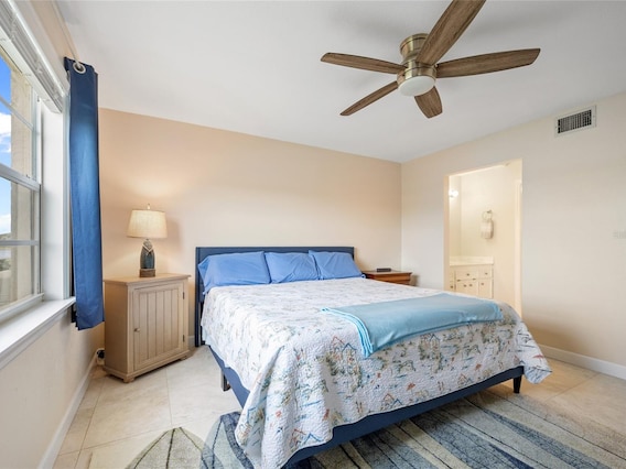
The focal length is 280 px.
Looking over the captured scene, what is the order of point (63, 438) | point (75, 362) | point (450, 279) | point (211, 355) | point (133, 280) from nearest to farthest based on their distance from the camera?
point (63, 438)
point (75, 362)
point (133, 280)
point (211, 355)
point (450, 279)

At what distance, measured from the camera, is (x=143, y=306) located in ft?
7.46

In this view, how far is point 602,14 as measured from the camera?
1695 millimetres

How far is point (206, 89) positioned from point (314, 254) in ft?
6.93

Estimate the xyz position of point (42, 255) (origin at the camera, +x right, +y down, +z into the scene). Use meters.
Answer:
(-1.65, 0.13, 1.64)

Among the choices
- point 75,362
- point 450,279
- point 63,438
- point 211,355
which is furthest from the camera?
point 450,279

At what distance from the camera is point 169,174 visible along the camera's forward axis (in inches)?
116

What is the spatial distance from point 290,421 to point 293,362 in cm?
24

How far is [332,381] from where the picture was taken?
133 cm

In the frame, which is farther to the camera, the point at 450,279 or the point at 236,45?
the point at 450,279

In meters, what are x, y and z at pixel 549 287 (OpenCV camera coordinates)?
(2.40, 0.54, 3.00)

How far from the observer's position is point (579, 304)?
9.20 ft

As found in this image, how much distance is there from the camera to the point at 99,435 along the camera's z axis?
1571 mm

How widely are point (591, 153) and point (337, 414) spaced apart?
325 cm

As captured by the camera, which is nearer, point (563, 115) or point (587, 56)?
point (587, 56)

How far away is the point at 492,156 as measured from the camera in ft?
11.4

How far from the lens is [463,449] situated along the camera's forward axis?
5.21 feet

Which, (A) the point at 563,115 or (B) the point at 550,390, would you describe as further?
(A) the point at 563,115

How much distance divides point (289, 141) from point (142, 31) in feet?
6.87

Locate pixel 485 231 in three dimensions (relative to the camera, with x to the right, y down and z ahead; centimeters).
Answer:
(279, -5, 474)

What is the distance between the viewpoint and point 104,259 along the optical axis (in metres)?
2.62

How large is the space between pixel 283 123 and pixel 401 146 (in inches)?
69.2

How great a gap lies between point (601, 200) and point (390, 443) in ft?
9.30
